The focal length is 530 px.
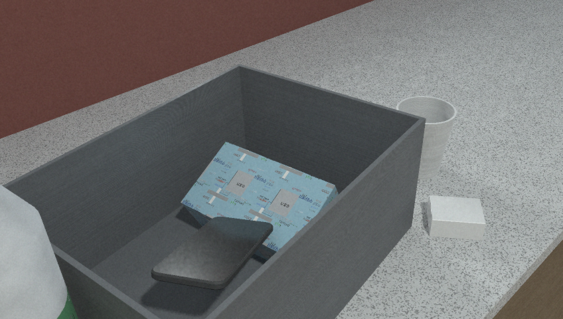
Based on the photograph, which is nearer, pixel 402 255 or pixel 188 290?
pixel 188 290

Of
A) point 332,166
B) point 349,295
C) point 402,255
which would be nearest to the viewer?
point 349,295

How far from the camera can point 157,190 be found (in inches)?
28.83

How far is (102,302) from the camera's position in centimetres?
44.6

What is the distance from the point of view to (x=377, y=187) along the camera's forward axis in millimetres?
582

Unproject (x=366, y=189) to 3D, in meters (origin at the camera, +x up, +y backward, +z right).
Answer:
(-0.032, -0.559, 0.089)

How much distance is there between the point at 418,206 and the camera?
76.9 cm

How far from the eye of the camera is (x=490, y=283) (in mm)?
642

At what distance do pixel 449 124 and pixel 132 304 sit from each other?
0.528 metres

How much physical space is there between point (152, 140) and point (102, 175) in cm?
8.2

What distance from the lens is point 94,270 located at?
679 millimetres

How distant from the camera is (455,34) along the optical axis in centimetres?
133.0

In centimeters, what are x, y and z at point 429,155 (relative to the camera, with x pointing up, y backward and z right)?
(0.6, -79.1, 22.1)

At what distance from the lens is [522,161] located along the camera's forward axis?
85.4 cm

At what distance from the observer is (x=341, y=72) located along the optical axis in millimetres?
1164

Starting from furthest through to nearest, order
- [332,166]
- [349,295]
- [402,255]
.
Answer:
[332,166] > [402,255] > [349,295]

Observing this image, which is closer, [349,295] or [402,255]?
[349,295]

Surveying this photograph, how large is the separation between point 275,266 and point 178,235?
0.311 meters

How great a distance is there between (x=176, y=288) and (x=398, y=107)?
0.413m

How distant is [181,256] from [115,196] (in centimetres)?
19.0

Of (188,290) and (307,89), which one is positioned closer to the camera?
(188,290)

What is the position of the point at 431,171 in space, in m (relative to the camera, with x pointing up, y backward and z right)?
(-0.018, -0.815, 0.231)

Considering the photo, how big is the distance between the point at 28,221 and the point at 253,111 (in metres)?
0.467
